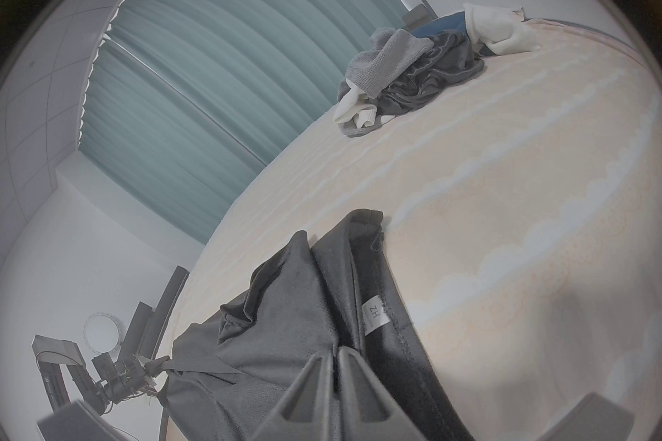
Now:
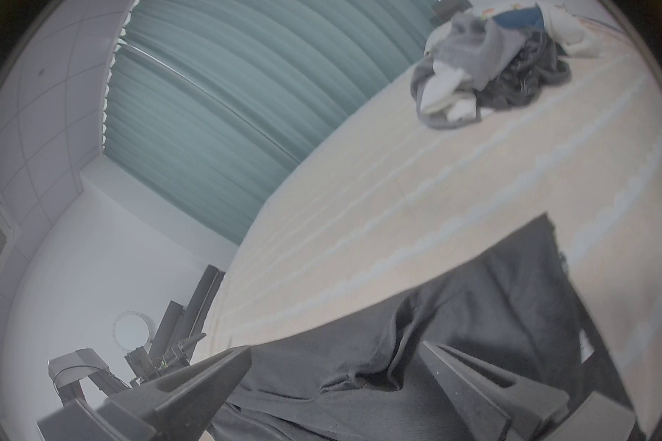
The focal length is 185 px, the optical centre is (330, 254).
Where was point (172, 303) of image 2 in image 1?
[141, 304]
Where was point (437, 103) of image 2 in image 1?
[344, 115]
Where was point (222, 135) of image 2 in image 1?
[193, 137]
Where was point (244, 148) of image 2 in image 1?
[214, 150]
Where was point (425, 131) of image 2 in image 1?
[343, 138]
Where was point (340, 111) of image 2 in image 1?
[306, 117]
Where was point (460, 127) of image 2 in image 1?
[366, 133]
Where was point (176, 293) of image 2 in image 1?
[146, 294]
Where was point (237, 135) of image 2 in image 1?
[208, 137]
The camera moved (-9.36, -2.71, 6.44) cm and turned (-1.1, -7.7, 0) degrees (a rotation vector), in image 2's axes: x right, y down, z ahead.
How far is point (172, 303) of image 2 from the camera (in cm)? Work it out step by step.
In image 1: (141, 304)
Lens distortion: too large to triangulate
Depth by eye ≈ 169.7 cm
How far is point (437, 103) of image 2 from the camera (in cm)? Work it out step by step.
In image 1: (344, 115)
Lens distortion: too large to triangulate
Depth by eye ≈ 19.7 cm
